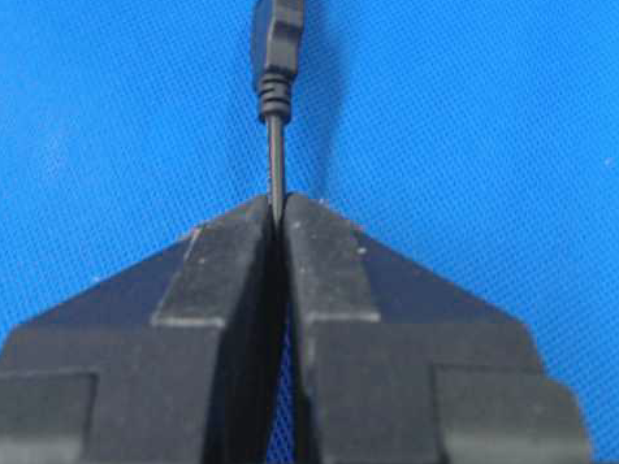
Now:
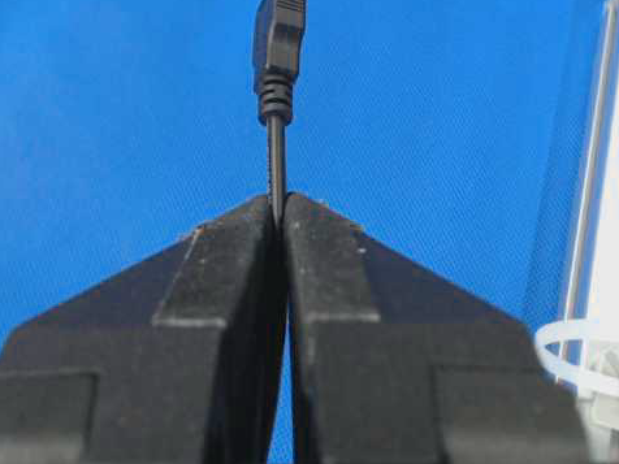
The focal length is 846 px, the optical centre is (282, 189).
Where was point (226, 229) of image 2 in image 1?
on the gripper
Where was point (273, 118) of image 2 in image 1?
moved
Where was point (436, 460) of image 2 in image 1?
on the gripper
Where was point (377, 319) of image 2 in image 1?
on the gripper
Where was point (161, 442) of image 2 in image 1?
on the gripper
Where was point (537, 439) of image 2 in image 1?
on the gripper
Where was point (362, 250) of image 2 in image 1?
on the gripper
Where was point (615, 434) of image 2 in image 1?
out of view
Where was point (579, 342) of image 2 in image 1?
out of view
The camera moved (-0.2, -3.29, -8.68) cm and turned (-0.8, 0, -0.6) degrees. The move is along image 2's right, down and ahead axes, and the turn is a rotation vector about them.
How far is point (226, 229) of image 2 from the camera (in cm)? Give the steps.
Same point in image 1: it moves with the camera, so can't triangulate
Depth by eye ~ 11.7 cm
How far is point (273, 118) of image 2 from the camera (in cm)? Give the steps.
Same point in image 1: it moved, so can't triangulate
Depth by eye ~ 14.7 cm
